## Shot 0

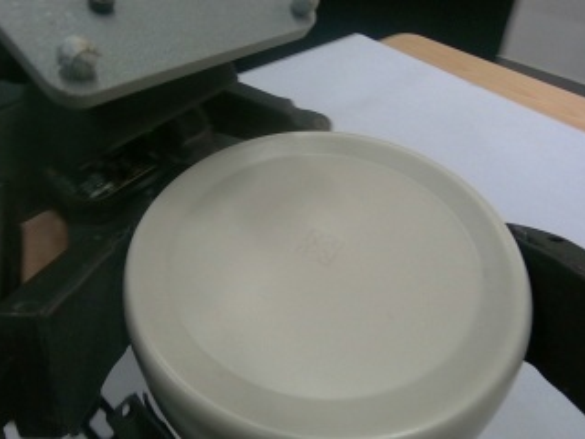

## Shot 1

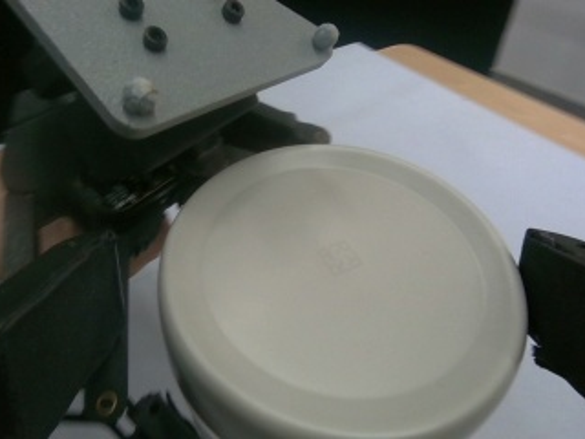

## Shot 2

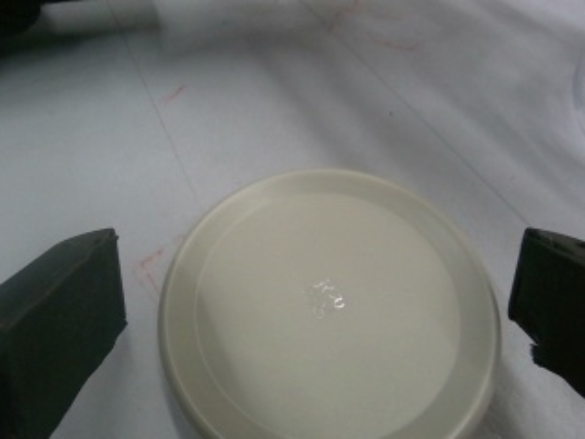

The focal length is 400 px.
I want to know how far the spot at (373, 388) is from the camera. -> approx. 10.3 centimeters
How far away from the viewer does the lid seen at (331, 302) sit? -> approx. 11.6 centimeters
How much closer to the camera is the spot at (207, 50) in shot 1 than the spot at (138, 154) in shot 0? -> 4.3 centimeters
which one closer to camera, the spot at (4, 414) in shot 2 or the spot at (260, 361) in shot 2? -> the spot at (4, 414) in shot 2
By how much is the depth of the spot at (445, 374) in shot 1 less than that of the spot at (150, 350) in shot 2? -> 4.2 centimeters
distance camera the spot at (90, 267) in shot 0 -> approx. 7.2 centimeters
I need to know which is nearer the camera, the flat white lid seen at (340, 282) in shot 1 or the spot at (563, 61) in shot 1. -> the flat white lid seen at (340, 282) in shot 1
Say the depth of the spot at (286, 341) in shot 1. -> approx. 6.8 centimeters
